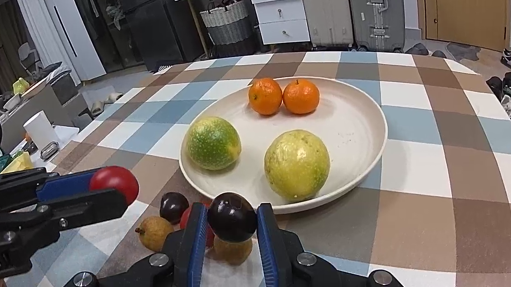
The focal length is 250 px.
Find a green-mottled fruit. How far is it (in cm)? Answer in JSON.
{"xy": [213, 145], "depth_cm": 23.8}
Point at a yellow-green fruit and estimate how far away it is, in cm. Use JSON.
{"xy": [297, 162], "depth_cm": 17.9}
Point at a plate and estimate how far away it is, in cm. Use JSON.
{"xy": [350, 123], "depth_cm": 26.3}
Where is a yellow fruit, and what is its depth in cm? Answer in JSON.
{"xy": [153, 231], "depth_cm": 19.2}
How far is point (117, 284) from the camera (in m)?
0.071
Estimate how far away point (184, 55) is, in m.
2.260
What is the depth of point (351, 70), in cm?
37.3
